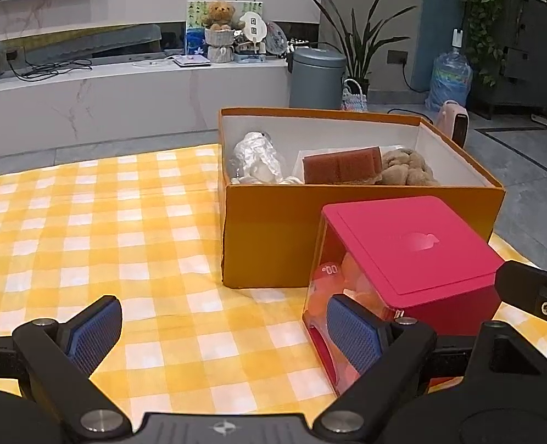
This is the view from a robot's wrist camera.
Query: If you stretched a string from the spot at (176, 174) straight to the spot at (240, 236), how long would it be?
Result: 25.7 centimetres
Query: Say which is nearer to the lens: the spot at (251, 331) or the spot at (193, 1).
Result: the spot at (251, 331)
Query: Which one is more in the foreground, the spot at (177, 237) or the spot at (240, 236)?
Result: the spot at (240, 236)
